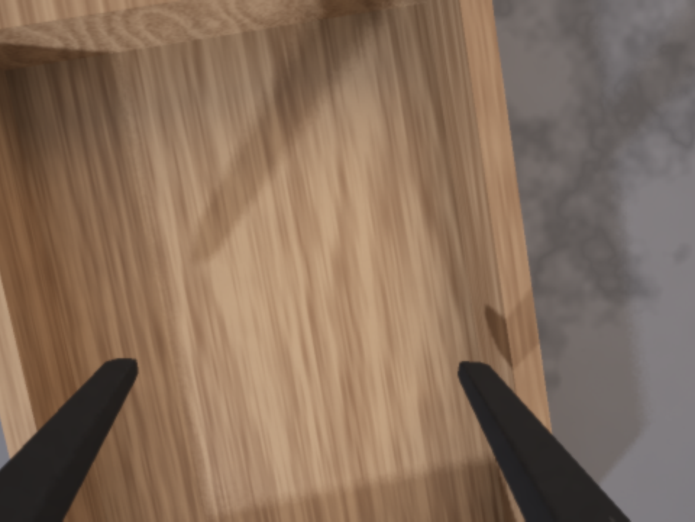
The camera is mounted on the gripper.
Distance of the point at column 300, row 228 from the lens?
111 mm
distance the tray at column 242, row 244 and the point at column 398, row 142
46 mm
What depth does the camera see the tray at column 242, row 244 at?
110 mm
how far away is the point at column 420, row 83 from the camera in this shot
112 mm
The point at column 268, row 116 and the point at column 410, row 131: distance?
35 mm
